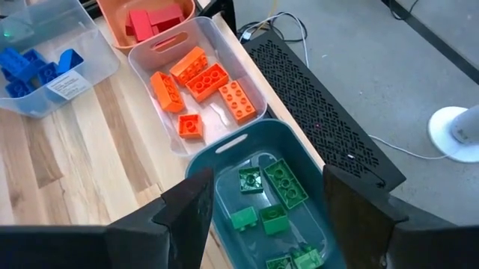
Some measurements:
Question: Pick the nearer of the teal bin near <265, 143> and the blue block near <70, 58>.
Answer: the teal bin

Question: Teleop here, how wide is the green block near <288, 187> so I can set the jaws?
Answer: about 0.033 meters

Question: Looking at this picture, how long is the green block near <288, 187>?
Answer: about 0.065 meters

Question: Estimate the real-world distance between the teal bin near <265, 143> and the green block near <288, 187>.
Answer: about 0.072 meters

